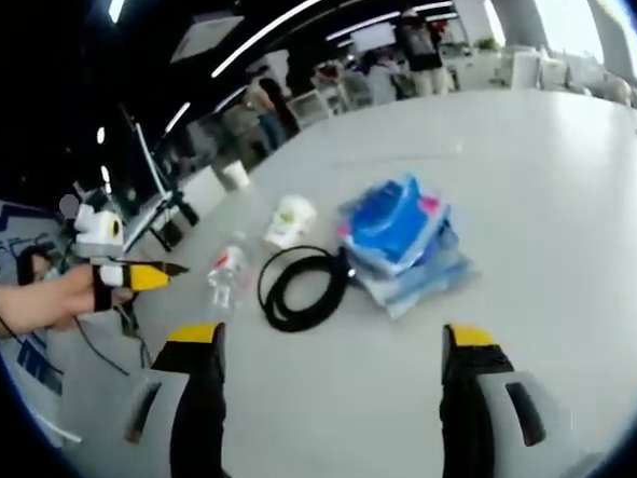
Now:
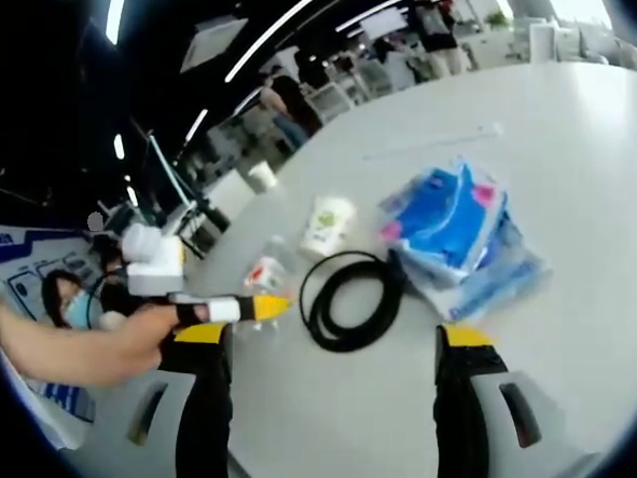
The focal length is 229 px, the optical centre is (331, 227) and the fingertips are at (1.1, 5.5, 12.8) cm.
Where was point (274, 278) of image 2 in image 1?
[238, 264]
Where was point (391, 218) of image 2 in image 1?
[345, 219]
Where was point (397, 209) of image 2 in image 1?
[351, 212]
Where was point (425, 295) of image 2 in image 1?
[365, 285]
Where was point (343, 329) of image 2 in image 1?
[292, 312]
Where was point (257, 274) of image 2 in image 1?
[221, 261]
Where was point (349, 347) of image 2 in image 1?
[297, 328]
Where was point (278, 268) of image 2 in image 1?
[241, 255]
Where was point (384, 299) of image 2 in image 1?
[330, 288]
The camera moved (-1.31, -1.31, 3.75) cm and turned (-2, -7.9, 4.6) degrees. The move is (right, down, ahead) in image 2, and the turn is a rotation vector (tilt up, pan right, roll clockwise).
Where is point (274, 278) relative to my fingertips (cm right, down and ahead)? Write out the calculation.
Same point in image 1: (238, 264)
Lens distortion: too large to triangulate
Depth: about 29.4 cm
Right of the camera: about -7.7 cm
Down from the camera: about 6.8 cm
From the fingertips = (right, down, depth) - fingertips = (-7.7, 6.8, 29.4) - (1.1, 5.5, 12.8) = (-8.8, 1.3, 16.6) cm
Between the fingers? no
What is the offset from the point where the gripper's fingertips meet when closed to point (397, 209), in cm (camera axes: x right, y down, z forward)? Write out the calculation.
Same point in image 1: (351, 212)
Lens distortion: too large to triangulate
Depth: about 29.5 cm
Right of the camera: about 8.7 cm
Down from the camera: about -2.3 cm
From the fingertips = (right, down, depth) - fingertips = (8.7, -2.3, 29.5) - (1.1, 5.5, 12.8) = (7.6, -7.8, 16.7) cm
Between the fingers? no
